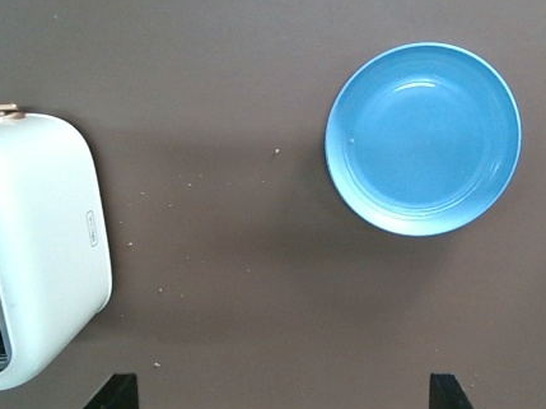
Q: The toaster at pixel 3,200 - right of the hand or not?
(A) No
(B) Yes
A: (A)
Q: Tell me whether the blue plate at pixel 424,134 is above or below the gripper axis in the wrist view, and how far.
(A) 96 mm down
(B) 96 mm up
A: (B)
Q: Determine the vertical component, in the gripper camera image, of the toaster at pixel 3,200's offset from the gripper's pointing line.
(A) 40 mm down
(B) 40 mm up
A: (B)
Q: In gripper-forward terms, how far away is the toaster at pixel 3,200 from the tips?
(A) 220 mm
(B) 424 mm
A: (A)
